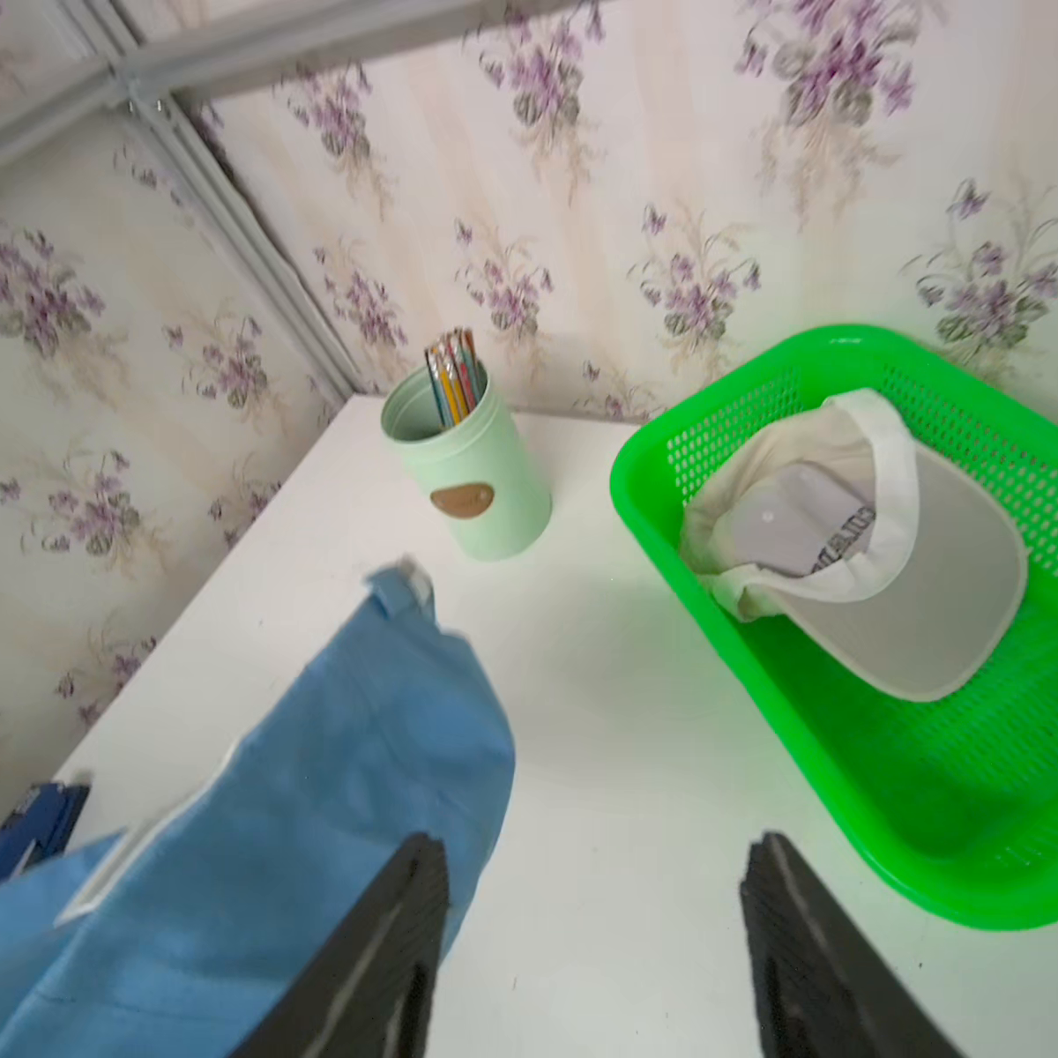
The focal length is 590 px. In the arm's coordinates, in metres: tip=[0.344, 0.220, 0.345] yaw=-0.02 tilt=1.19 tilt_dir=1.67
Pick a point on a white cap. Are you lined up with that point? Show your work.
White cap: pixel (838, 531)
Where the gripper would land if lowered straight down: (753, 1014)
Gap right in the image ≈ 0.117 m
Gap up in the image ≈ 0.278 m
Image right, in the arm's axes = (cos(yaw), sin(yaw)) = (cos(-0.02), sin(-0.02)) = (1.000, -0.020)
Image up, in the arm's axes = (-sin(yaw), cos(yaw)) = (0.020, 1.000)
Move = gap right * image right + gap up * image up = 0.117 * (1.000, -0.020) + 0.278 * (0.020, 1.000) = (0.123, 0.276) m
New position = tip + move = (0.344, 0.220) + (0.123, 0.276) = (0.467, 0.496) m
Length of the move = sqrt(0.123^2 + 0.276^2) = 0.302 m
Lined up (within 0.02 m)? 0.302 >= 0.02, so no
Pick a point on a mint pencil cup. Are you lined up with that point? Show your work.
Mint pencil cup: pixel (474, 472)
Where the gripper would land if lowered straight down: (753, 1014)
Gap right in the image ≈ -0.164 m
Gap up in the image ≈ 0.338 m
Image right, in the arm's axes = (cos(yaw), sin(yaw)) = (cos(-0.02), sin(-0.02)) = (1.000, -0.020)
Image up, in the arm's axes = (-sin(yaw), cos(yaw)) = (0.020, 1.000)
Move = gap right * image right + gap up * image up = -0.164 * (1.000, -0.020) + 0.338 * (0.020, 1.000) = (-0.157, 0.341) m
New position = tip + move = (0.344, 0.220) + (-0.157, 0.341) = (0.187, 0.561) m
Length of the move = sqrt((-0.157)^2 + 0.341^2) = 0.375 m
Lined up (within 0.02 m)? 0.375 >= 0.02, so no
